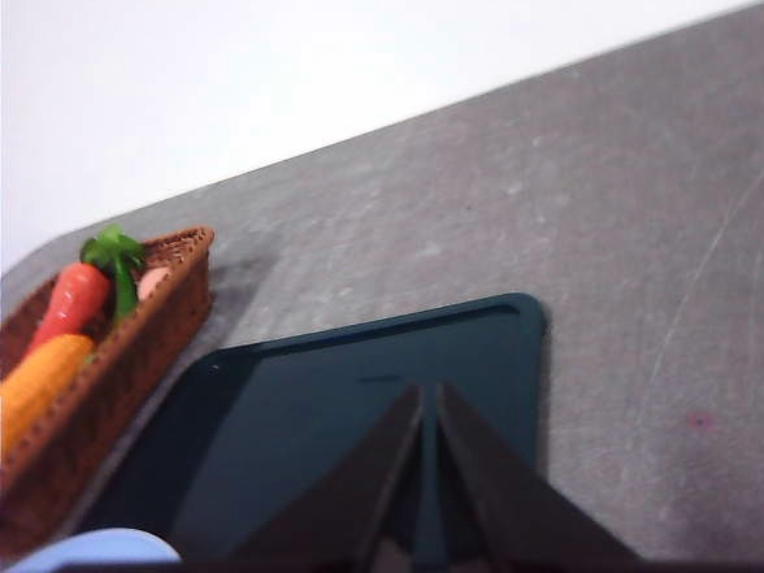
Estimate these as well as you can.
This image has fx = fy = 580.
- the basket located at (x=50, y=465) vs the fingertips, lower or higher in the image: lower
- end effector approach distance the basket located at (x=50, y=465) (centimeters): 16.6
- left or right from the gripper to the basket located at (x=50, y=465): left
